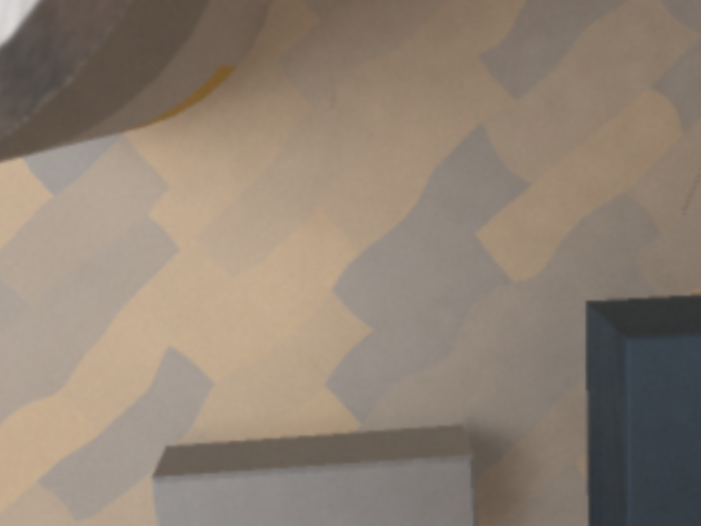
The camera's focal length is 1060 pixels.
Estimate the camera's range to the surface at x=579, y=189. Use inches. 7.8 inches
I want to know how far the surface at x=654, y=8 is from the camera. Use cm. 19.3 centimeters
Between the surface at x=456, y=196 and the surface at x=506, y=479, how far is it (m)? 0.056 meters
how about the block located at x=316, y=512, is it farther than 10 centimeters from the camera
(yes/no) yes
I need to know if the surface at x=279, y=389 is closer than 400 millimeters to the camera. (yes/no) yes
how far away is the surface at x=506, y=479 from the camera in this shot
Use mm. 207 millimeters
